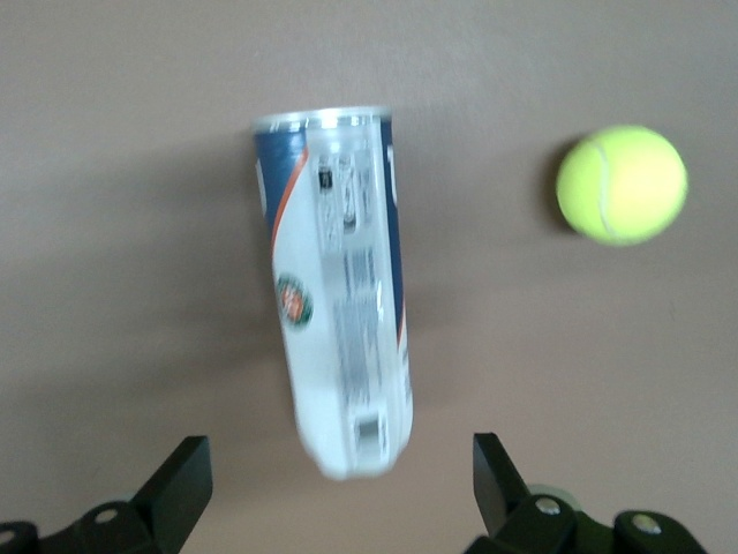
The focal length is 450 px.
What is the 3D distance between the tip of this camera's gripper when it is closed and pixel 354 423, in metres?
0.09

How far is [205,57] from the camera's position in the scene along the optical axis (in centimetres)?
25.6

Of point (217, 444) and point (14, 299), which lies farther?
point (217, 444)

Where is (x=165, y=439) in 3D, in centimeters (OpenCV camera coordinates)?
(-15.5, 12.0, 33.2)

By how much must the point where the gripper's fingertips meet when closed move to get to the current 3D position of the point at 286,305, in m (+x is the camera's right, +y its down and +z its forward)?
(-0.035, -0.045, 0.078)

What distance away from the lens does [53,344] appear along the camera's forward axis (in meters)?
0.30

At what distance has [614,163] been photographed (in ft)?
0.79

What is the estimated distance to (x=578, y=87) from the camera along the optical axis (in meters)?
0.28

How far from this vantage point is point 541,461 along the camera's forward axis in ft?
1.20

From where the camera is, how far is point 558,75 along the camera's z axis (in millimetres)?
273

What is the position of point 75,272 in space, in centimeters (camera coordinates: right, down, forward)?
(-19.4, -0.4, 28.9)

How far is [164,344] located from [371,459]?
0.16m

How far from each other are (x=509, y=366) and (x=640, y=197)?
0.15 meters

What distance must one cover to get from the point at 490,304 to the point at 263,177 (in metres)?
0.18

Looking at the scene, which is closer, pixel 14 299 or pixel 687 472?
pixel 14 299

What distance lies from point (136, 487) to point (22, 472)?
82 millimetres

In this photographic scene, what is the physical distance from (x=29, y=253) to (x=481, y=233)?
0.29 meters

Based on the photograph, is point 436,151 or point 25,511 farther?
point 25,511

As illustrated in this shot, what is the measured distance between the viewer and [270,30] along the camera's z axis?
254mm

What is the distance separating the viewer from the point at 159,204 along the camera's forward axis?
0.28 meters

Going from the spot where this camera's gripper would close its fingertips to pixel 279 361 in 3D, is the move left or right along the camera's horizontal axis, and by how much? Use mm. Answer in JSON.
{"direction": "left", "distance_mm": 55}

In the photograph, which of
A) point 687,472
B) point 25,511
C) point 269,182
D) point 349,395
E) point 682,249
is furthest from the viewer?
point 687,472

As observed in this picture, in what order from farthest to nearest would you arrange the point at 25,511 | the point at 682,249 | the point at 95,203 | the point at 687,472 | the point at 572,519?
1. the point at 687,472
2. the point at 25,511
3. the point at 682,249
4. the point at 95,203
5. the point at 572,519

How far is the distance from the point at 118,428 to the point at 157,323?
92mm

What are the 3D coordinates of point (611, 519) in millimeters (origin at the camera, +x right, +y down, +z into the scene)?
(212, 213, 391)

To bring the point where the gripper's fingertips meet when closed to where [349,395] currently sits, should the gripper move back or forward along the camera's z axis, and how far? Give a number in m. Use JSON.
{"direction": "forward", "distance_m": 0.086}

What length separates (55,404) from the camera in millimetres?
317
